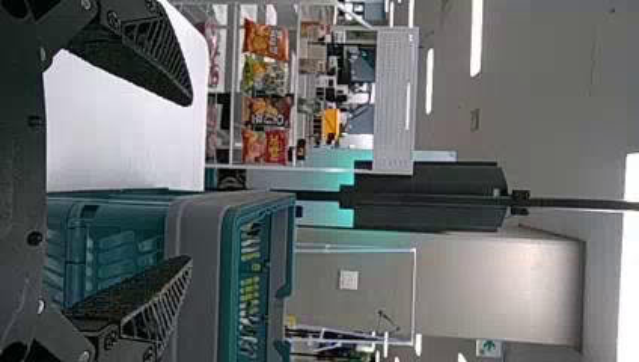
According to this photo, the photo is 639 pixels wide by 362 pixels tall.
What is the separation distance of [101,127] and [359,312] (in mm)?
2148

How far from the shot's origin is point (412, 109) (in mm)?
1562

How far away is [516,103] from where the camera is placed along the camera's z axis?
3111mm

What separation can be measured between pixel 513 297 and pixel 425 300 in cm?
57.6

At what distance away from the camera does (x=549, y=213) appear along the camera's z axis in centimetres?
252.4

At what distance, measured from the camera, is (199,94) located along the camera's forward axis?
2.449ft

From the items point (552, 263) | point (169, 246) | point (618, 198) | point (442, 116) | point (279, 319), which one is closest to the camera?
point (169, 246)

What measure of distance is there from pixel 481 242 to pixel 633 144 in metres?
0.990

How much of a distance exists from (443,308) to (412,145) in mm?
1298

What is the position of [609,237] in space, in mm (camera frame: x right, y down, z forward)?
(1745, 348, 1945)

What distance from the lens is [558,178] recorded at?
2.442 m

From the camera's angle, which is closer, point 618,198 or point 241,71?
point 241,71

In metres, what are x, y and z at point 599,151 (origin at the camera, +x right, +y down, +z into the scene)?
(1.782, -0.179, 2.060)

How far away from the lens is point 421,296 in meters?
2.238

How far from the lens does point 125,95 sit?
0.515 meters

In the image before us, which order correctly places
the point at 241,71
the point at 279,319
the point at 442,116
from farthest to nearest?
the point at 442,116 → the point at 241,71 → the point at 279,319

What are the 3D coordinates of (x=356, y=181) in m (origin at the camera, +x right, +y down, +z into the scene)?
(0.176, 0.010, 1.570)

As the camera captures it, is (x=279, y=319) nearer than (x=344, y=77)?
Yes

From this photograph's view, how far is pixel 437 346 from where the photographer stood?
3893 mm

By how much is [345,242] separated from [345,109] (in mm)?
3754

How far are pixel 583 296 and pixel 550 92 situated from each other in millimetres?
1538

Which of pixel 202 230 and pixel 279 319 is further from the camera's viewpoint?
pixel 279 319

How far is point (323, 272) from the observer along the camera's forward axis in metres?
2.304
